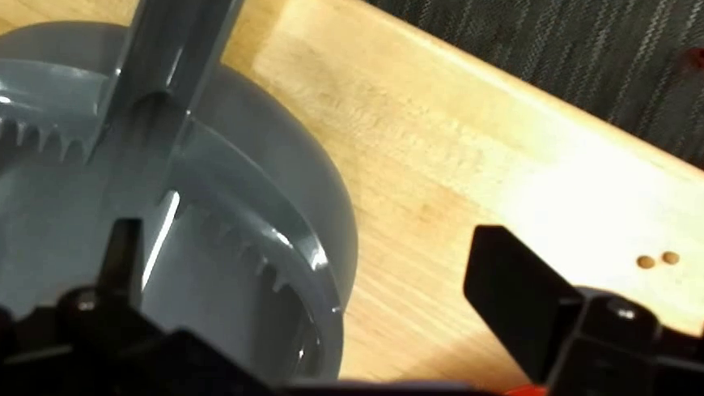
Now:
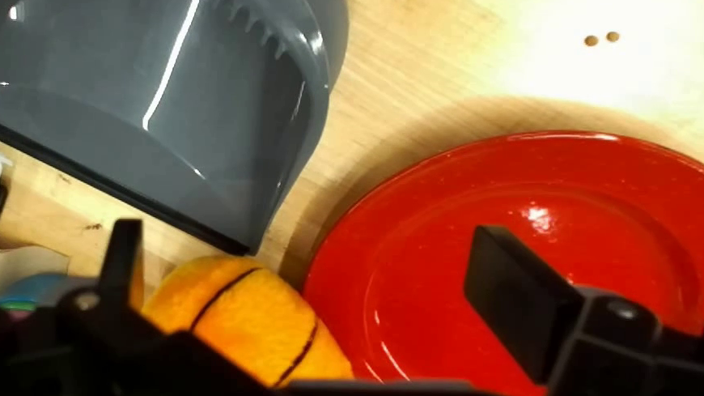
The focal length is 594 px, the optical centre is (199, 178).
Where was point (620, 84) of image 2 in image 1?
[688, 313]
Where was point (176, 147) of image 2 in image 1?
hidden
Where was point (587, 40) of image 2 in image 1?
[640, 261]
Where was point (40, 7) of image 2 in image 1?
out of view
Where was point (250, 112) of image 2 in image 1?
[241, 335]
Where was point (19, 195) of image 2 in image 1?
out of view
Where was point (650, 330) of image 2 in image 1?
on the gripper
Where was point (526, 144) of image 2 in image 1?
hidden
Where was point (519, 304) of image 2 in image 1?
on the gripper
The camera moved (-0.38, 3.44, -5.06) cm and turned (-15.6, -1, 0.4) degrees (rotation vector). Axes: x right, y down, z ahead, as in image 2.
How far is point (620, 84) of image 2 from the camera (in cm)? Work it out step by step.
Match in image 1: (688, 313)
Lens distortion: small
Without the rotation = (688, 313) rotated by (15.6, 1, -0.4) degrees = (694, 146)
Shift in x = 694 - 620 = 74 px
Pixels from centre = 694 - 199 = 495 px
Depth = (focal length * move right - pixels from centre * move ahead) / shift = (594 * (-0.38) - 495 * (-5.06)) / 74 = (-225.72 - (-2504.7)) / 74 = 2278.98 / 74 = 30.8 cm
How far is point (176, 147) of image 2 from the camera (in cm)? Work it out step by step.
Match in image 1: hidden, so can't triangulate
Estimated depth: about 36.6 cm
